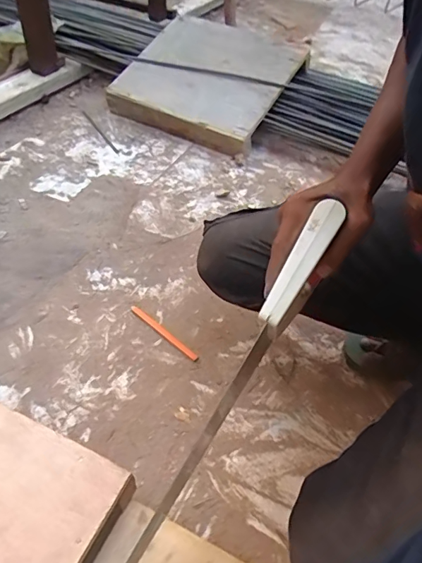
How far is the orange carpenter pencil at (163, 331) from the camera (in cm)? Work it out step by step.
Edge pixels: (131, 306), (197, 360)
Real span across the line of sight ≈ 14.5 cm
Apparent span = √((197 - 131)² + (360 - 306)²) = 85 px
Focal length ≈ 450 px
Distance from the camera = focal length × real span / apparent span = 450 × 14.5 / 85 = 76.8 cm
